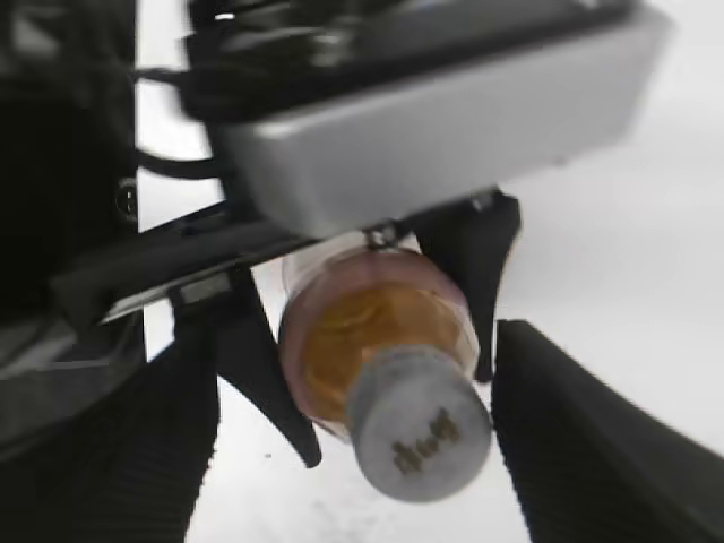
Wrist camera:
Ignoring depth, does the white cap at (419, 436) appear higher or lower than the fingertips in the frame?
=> Lower.
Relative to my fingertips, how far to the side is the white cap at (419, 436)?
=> Right: 11mm.
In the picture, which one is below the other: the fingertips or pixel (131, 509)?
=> Pixel (131, 509).
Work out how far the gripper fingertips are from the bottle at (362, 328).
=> 20mm.
